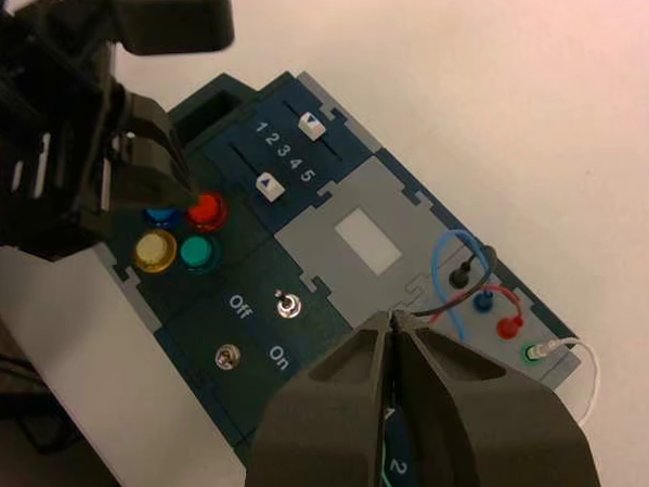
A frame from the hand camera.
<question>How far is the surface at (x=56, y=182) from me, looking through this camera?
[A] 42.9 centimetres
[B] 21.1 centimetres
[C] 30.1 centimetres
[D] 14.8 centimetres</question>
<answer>B</answer>
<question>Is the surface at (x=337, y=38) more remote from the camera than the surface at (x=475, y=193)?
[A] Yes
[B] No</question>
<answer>A</answer>
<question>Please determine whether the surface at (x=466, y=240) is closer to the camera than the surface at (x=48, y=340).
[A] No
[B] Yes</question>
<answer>B</answer>
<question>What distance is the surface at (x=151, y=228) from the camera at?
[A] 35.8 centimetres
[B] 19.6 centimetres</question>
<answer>A</answer>
